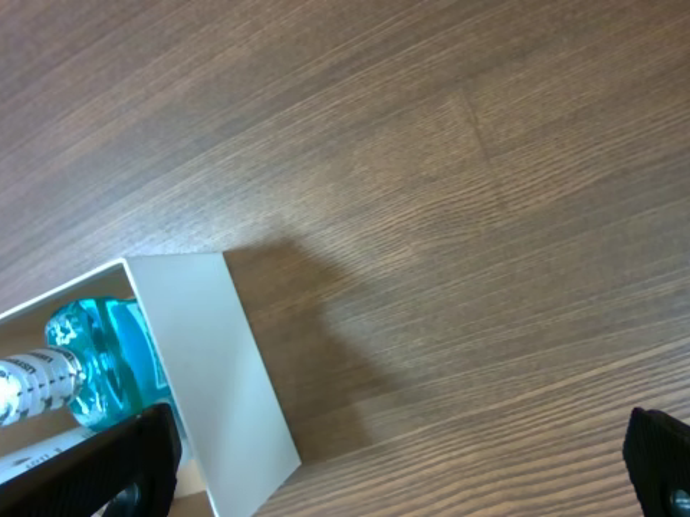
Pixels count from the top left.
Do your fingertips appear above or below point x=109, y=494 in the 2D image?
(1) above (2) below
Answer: (1)
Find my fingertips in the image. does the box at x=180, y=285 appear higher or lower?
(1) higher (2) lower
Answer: (1)
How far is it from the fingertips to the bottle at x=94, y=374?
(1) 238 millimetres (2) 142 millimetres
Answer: (1)
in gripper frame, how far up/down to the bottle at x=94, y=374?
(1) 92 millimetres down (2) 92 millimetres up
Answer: (1)
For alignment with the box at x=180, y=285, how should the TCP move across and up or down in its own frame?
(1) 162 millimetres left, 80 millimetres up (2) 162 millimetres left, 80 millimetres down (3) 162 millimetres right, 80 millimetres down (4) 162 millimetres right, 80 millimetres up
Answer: (2)
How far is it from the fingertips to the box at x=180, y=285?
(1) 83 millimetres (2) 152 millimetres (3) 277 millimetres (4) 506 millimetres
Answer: (3)
